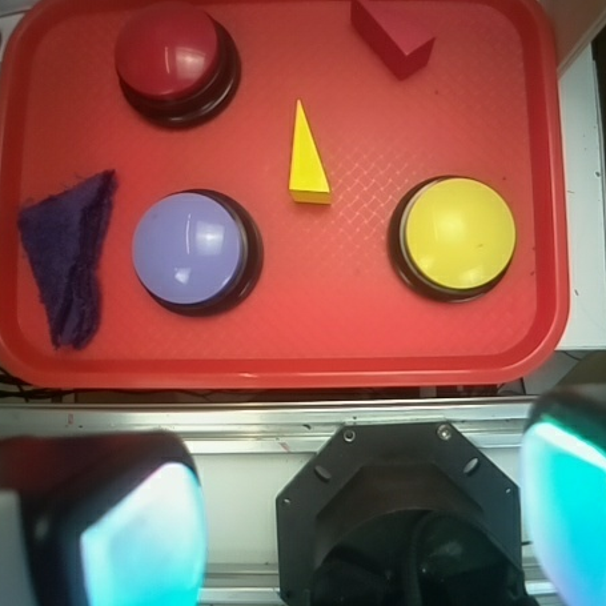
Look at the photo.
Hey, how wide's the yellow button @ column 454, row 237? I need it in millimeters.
My estimate is 74 millimeters.
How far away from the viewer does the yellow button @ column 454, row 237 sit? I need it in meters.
Its depth is about 0.281 meters.
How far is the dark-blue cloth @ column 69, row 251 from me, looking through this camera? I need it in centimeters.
Roughly 29.4 centimeters from the viewpoint.
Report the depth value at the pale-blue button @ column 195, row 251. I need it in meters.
The depth is 0.275 meters.
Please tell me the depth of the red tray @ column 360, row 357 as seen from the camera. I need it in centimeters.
Maybe 30.4 centimeters.
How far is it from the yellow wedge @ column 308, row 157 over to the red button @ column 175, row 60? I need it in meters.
approx 0.109 meters
